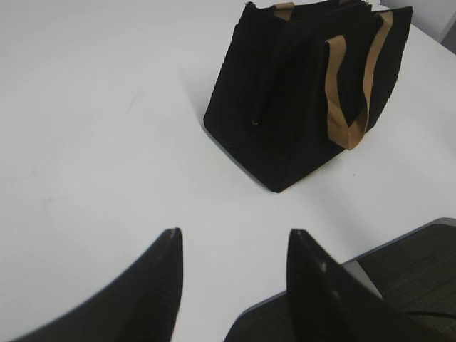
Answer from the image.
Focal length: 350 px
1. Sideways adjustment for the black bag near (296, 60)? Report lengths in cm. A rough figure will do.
About 6 centimetres to the right.
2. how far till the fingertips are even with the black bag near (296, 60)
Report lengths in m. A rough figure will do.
Still 0.26 metres.
